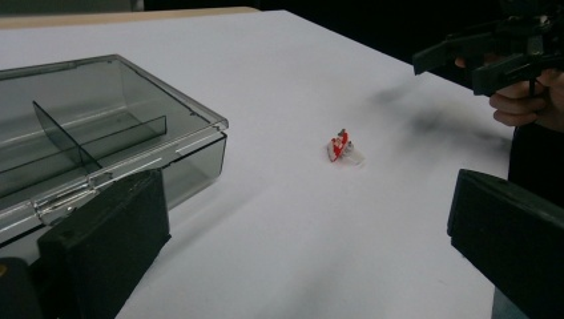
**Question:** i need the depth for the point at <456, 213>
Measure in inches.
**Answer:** Around 3 inches.

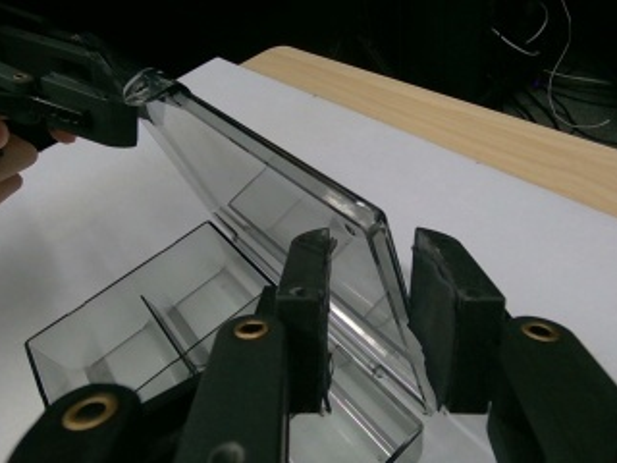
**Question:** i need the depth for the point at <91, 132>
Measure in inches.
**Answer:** Around 8 inches.

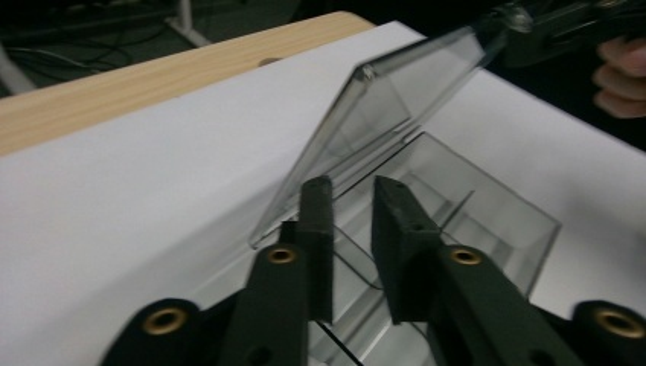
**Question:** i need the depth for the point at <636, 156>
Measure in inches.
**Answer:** Around 16 inches.

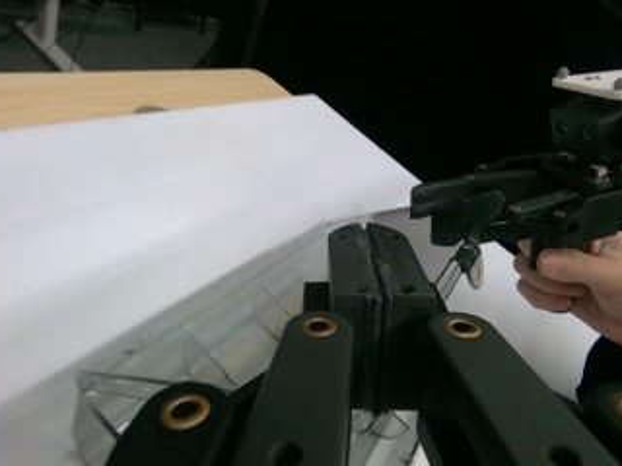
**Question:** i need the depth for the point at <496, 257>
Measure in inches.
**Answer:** Around 20 inches.

